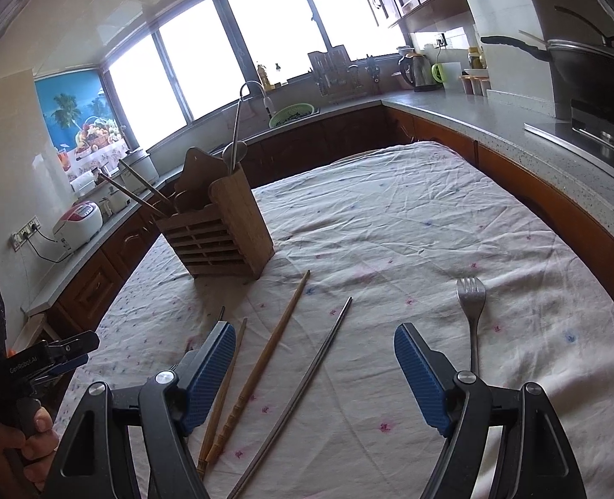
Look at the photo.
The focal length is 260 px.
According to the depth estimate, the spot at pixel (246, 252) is 326 millimetres from the camera.
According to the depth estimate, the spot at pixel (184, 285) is 392 millimetres from the camera.
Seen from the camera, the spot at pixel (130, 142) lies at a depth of 1966 millimetres.
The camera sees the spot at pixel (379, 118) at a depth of 1237 millimetres.
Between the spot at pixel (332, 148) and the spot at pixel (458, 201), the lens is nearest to the spot at pixel (458, 201).
